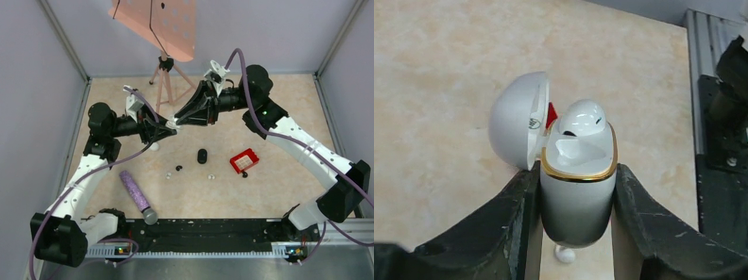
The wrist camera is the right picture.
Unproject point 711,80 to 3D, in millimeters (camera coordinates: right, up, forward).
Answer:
(258, 102, 685)

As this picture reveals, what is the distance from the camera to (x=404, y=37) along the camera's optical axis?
2.087 ft

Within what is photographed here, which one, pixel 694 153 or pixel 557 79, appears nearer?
pixel 694 153

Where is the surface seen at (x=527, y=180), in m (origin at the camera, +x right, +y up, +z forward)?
(-0.010, -0.012, 0.124)

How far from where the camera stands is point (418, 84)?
580 mm

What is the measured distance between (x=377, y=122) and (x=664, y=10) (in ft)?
2.002

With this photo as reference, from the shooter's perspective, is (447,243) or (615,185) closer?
(447,243)

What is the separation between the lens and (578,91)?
626 millimetres

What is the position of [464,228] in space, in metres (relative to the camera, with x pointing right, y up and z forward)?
(-0.021, -0.019, 0.089)

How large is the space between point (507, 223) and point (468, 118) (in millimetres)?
481

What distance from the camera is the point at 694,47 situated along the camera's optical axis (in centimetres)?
75.5

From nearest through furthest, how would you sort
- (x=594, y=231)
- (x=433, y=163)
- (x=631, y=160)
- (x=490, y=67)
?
(x=594, y=231) → (x=433, y=163) → (x=631, y=160) → (x=490, y=67)

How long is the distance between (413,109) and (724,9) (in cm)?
64.4

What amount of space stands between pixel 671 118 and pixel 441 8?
428 millimetres

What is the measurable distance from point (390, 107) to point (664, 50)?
47.3cm

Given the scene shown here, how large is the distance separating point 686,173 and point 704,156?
0.045 meters

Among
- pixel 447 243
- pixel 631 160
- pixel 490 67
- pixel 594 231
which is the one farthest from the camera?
pixel 490 67

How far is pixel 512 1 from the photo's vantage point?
74.8cm

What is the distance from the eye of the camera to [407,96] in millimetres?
561

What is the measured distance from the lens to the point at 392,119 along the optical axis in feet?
1.753

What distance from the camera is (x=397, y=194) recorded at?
46.9 centimetres

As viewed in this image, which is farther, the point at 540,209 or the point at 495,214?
the point at 540,209

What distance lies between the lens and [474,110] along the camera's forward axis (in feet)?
1.862
